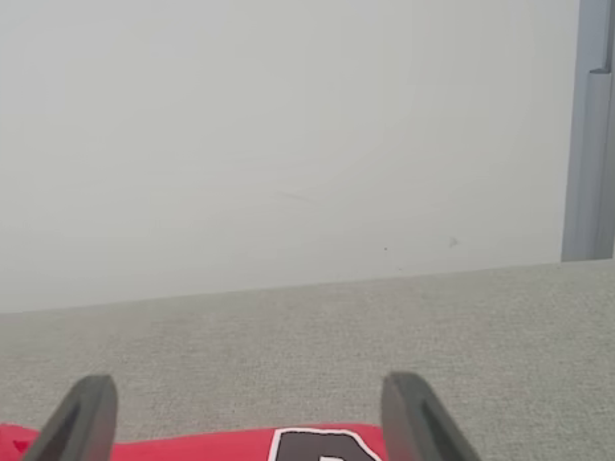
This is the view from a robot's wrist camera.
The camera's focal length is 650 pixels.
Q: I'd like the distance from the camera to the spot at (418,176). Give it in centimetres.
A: 65.7
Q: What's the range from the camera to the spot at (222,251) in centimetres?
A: 67.9
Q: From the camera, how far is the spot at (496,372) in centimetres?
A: 35.9
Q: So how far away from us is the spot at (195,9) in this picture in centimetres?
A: 58.9
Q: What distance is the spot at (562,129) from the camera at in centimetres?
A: 64.6
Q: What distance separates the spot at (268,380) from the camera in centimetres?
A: 36.4
